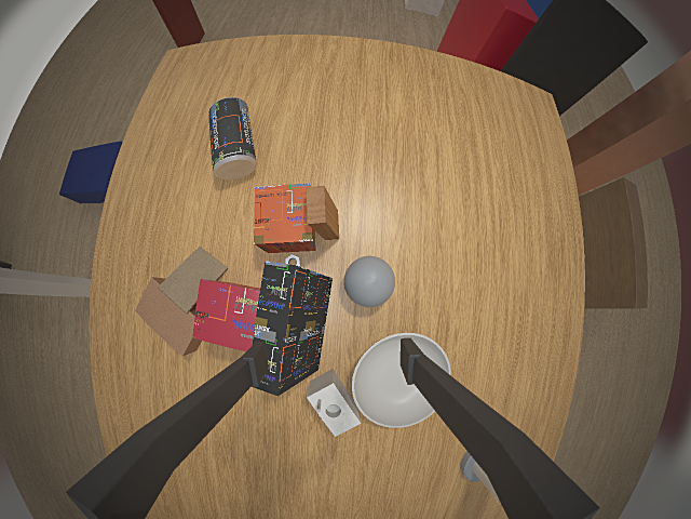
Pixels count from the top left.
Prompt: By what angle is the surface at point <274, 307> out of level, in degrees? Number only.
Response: 17

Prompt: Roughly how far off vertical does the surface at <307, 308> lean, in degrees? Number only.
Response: 17

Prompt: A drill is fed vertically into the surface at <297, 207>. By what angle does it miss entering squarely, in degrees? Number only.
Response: 0

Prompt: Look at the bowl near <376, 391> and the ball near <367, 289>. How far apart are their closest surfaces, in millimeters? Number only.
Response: 41

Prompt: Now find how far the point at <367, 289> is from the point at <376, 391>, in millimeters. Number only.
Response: 162

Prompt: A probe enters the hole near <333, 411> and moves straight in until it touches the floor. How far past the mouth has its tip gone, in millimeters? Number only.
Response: 16

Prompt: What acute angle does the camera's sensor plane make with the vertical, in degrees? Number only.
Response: 82

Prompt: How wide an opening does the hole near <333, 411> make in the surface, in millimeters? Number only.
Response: 19

